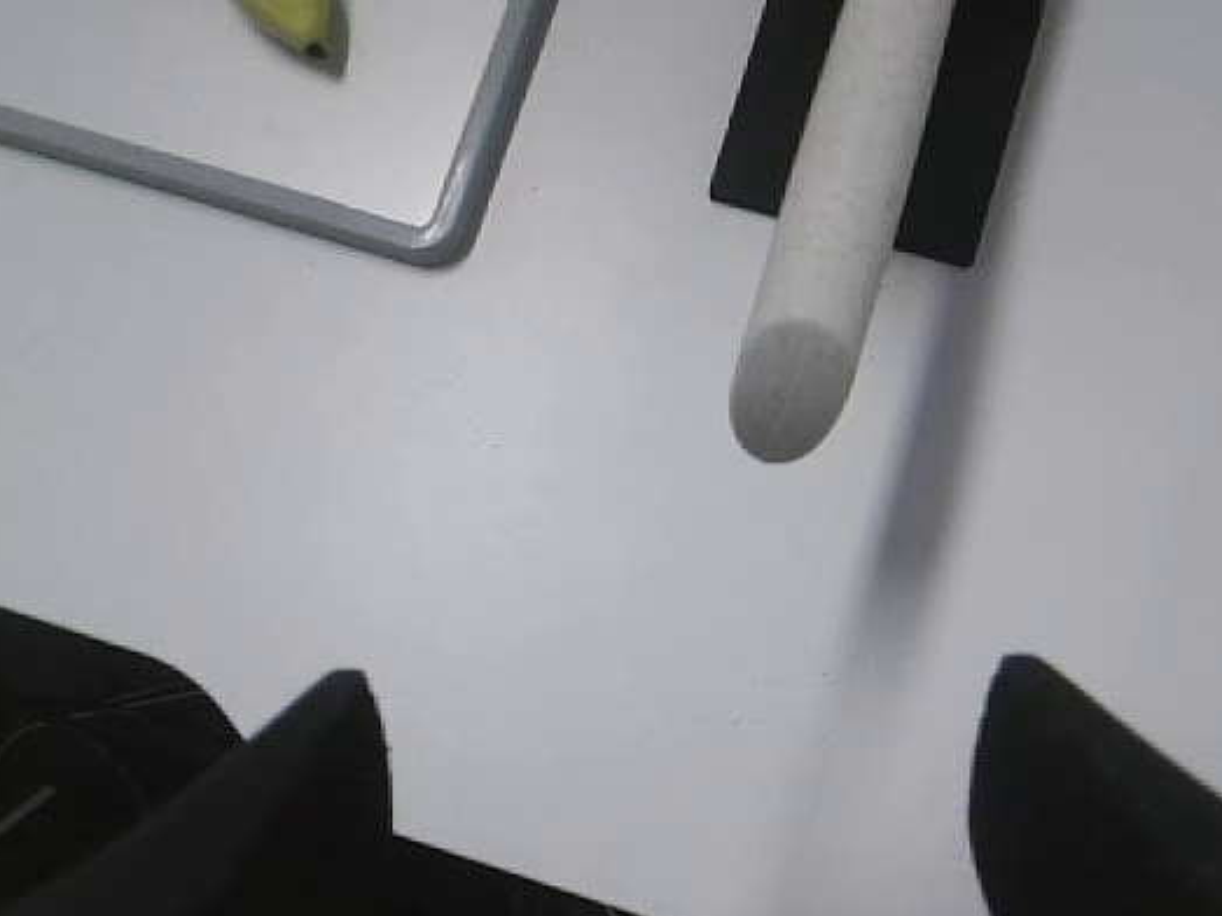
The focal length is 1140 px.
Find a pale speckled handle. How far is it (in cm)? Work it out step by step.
Position in the image: (861, 146)
Opposite edges: (781, 208), (891, 240)
Span in the image = √((891 - 781)² + (240 - 208)²) = 115 px
True span ≈ 1.8 cm
Distance = focal length · true span / span in the image = 1140 · 1.8 / 115 = 17.8 cm
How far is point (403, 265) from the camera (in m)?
0.33
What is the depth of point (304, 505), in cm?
31.8
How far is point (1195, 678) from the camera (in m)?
0.31
